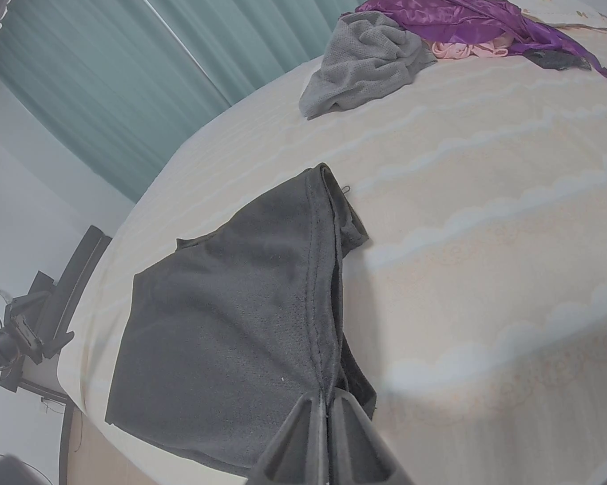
Give me the depth of the spot at column 250, row 229. No need to be exact. Don't use digits.
Twenty centimetres.
Which is the far one, the spot at column 446, row 394 or the spot at column 285, row 197?
The spot at column 285, row 197.
Which one's nearer, the spot at column 203, row 150 or the spot at column 163, row 131?
The spot at column 203, row 150.
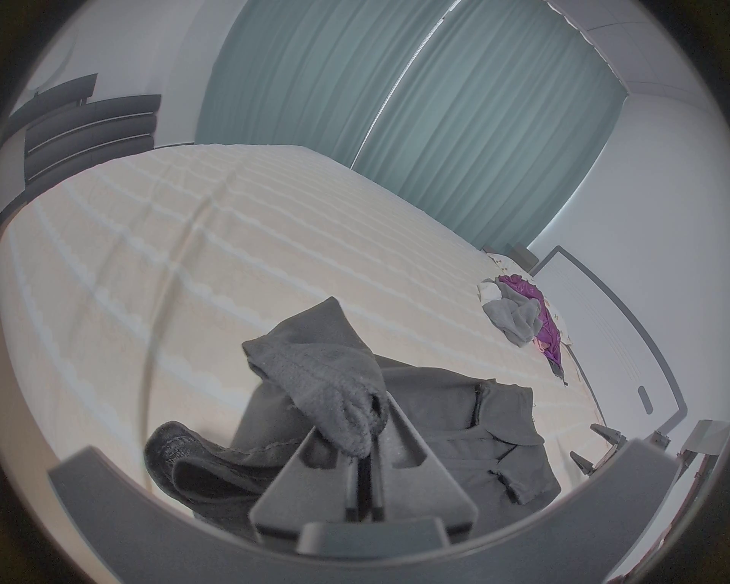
Give me the depth of the spot at column 258, row 262. No need to be exact. Don't use digits.
Twenty-three centimetres.
Which is the far one, the spot at column 191, row 263 or the spot at column 469, row 358?
The spot at column 469, row 358.
Which one's nearer, the spot at column 483, row 203 or the spot at column 240, row 204?
The spot at column 240, row 204.
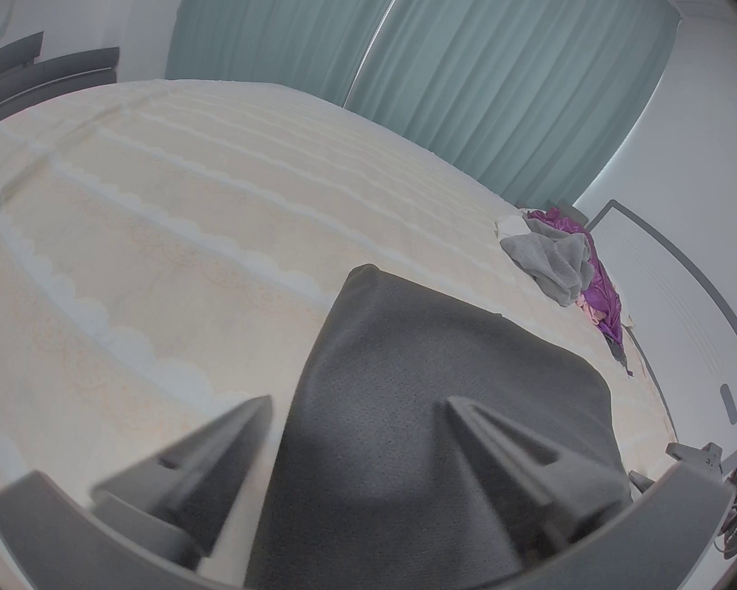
Give me the depth of the spot at column 193, row 315. No need to be exact. Don't use digits.
Nine centimetres.
Which is the far one, the spot at column 502, row 146 or the spot at column 256, row 220?
The spot at column 502, row 146.
Which one's nearer, the spot at column 398, row 232 or the spot at column 444, row 172?
The spot at column 398, row 232.
